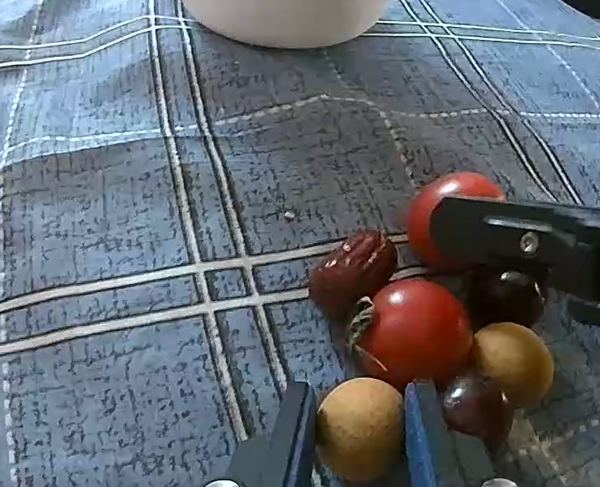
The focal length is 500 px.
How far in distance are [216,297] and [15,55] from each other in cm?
17.8

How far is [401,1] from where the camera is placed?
29.2 cm

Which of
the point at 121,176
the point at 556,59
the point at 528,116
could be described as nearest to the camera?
the point at 121,176

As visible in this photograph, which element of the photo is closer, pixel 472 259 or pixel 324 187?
pixel 472 259

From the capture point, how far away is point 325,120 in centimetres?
20.2

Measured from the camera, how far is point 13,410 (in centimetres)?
12.6

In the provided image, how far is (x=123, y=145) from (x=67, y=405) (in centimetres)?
9.9

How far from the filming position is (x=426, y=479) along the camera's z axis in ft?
0.269

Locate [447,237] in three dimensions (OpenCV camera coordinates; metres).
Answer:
(0.041, -0.002, 0.137)

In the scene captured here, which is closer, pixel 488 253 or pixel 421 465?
pixel 421 465

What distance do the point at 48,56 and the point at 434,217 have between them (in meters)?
0.202

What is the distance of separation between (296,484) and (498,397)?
6.5 cm

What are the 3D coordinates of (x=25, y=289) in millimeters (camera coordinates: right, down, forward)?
(-91, 14, 147)

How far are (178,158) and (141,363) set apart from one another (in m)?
0.080

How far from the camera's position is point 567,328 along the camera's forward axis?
162 mm

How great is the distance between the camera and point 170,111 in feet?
0.655

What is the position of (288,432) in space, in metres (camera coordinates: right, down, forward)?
(-0.003, 0.039, 0.098)

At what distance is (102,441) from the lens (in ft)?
0.409

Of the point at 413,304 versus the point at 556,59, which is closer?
the point at 413,304

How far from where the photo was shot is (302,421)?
0.104m

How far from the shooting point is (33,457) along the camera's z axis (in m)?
0.119

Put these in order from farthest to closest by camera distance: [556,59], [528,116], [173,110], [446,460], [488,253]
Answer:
[556,59] > [528,116] > [173,110] > [488,253] > [446,460]

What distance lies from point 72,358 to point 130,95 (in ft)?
0.387
